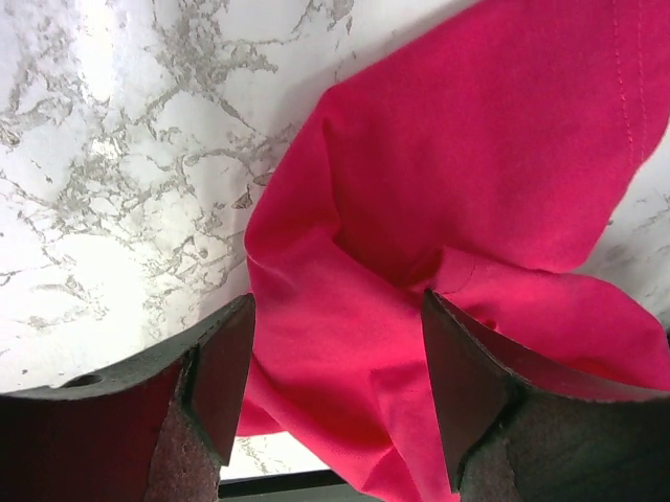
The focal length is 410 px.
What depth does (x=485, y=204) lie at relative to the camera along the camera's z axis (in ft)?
0.524

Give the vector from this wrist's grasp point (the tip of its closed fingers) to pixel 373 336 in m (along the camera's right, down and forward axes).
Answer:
(0.015, 0.017, 0.023)

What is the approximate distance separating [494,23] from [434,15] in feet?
0.061

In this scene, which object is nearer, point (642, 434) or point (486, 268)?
point (642, 434)

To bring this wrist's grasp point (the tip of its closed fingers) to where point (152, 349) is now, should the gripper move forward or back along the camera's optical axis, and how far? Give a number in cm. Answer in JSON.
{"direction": "back", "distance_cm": 5.5}

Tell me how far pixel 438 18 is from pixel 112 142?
0.364ft

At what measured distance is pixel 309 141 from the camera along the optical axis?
5.29 inches

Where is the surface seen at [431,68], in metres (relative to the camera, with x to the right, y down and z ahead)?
(0.029, -0.058, 0.129)

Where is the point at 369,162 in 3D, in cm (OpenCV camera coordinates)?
(1.0, -3.2, 14.7)

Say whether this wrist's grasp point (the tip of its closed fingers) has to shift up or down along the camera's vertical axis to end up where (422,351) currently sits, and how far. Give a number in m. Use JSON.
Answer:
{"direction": "down", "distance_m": 0.027}

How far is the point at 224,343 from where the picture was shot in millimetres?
112

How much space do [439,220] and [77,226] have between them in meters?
0.137

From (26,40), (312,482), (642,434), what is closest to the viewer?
(642,434)

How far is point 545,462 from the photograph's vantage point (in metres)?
0.061

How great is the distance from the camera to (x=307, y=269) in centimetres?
14.8

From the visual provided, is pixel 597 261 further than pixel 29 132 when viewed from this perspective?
Yes

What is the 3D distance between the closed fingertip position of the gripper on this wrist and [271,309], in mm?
29

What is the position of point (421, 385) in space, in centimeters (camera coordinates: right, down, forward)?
(4.0, 6.6, 20.2)

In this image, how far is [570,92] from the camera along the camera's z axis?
5.52 inches

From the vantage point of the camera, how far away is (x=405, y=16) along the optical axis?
4.91 inches

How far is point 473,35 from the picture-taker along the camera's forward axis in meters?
0.126

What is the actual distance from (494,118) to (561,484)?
11.8 centimetres

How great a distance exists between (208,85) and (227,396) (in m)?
0.094

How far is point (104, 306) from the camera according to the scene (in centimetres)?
18.0

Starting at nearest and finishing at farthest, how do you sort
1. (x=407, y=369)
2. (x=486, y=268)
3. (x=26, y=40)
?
(x=26, y=40)
(x=486, y=268)
(x=407, y=369)

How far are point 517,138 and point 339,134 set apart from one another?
65 mm
